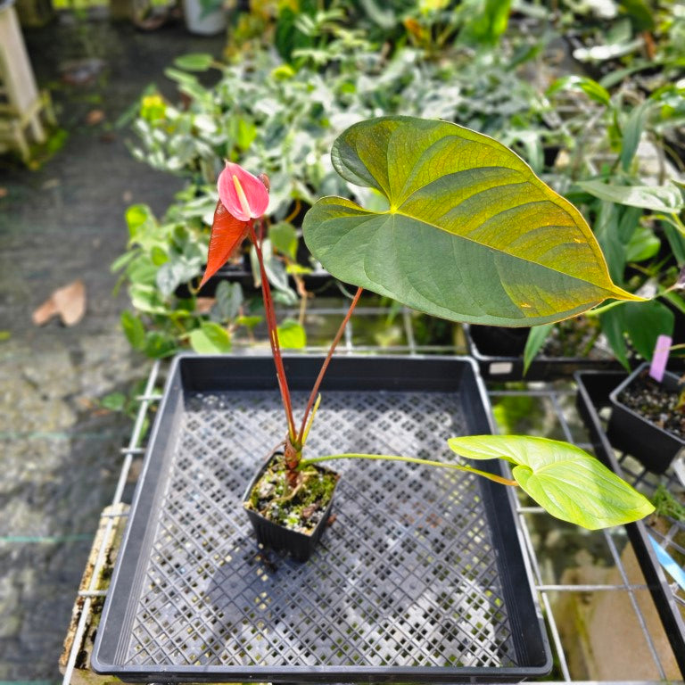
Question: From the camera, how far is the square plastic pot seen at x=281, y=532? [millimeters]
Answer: Estimated at 948 mm.

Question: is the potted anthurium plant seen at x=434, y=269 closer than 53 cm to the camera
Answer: No

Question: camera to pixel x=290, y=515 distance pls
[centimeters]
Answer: Approximately 96.0 cm.

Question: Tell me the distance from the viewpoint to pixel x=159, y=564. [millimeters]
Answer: About 971 mm from the camera.

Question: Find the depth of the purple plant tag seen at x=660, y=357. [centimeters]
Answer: About 111.7 cm from the camera.

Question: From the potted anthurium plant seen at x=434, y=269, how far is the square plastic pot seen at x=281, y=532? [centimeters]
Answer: roughly 31.0 cm

